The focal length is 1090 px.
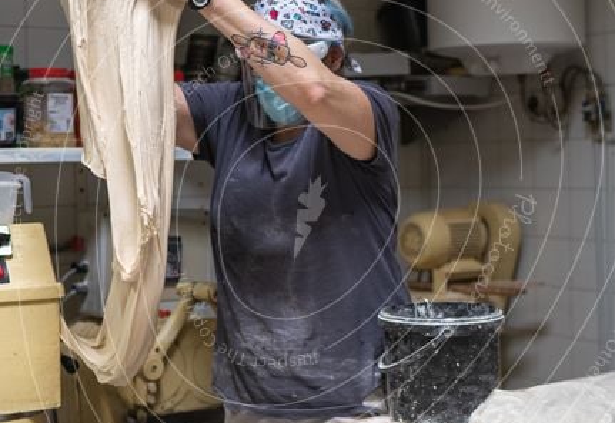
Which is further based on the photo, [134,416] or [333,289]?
[134,416]

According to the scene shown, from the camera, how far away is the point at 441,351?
174 cm

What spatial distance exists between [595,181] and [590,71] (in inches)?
12.8

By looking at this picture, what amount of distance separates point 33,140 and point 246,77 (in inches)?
24.8

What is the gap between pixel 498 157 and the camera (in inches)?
140

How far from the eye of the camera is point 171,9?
70.2 inches

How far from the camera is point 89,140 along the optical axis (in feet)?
5.87

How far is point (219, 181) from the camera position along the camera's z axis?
2.03m

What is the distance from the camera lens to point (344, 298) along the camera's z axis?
1.95 meters

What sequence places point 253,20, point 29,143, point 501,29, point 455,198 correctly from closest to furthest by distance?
point 253,20, point 29,143, point 501,29, point 455,198

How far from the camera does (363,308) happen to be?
1949 millimetres

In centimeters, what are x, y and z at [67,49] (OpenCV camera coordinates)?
(-60, -41, 276)

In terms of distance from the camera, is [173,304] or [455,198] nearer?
[173,304]

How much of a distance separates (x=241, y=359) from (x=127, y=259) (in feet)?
1.14

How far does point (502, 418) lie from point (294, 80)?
0.62 meters

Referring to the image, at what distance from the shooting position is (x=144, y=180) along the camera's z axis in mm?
1722

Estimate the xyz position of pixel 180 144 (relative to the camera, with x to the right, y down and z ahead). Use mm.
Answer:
(-246, -130, 2119)

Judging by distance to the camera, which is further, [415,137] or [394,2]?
[415,137]

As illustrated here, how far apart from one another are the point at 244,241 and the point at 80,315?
789 mm

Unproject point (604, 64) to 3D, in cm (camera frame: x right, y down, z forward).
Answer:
(87, -43, 321)

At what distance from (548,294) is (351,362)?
1618 mm

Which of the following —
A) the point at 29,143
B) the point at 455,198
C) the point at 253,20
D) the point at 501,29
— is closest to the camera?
the point at 253,20

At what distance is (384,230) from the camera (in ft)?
6.61
